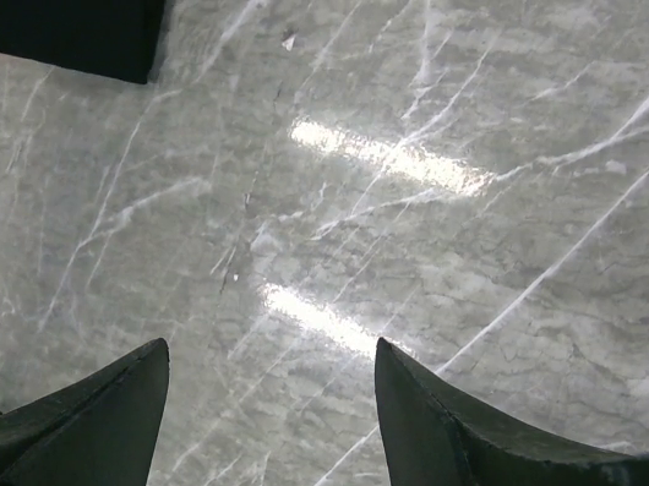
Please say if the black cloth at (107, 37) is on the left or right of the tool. left
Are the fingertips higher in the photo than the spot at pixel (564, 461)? yes
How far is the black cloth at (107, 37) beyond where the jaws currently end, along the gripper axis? about 28.9 cm
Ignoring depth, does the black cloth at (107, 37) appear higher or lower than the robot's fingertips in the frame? higher
